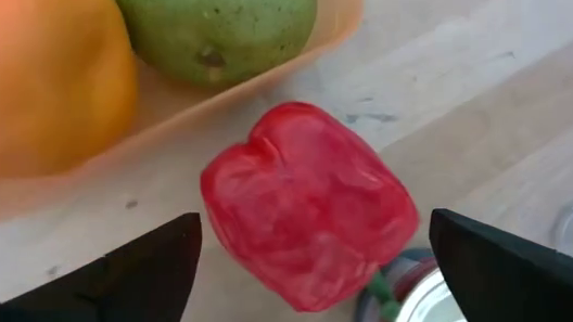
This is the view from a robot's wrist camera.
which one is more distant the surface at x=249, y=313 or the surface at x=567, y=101 The surface at x=567, y=101
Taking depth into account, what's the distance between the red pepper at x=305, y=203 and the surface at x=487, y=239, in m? Approx. 0.055m
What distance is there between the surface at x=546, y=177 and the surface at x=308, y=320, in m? Approx. 0.167m
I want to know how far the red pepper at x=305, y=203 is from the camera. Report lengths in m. Approx. 0.118m
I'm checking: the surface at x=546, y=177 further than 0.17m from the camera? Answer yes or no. Yes
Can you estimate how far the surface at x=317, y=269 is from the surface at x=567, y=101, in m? Approx. 0.207m
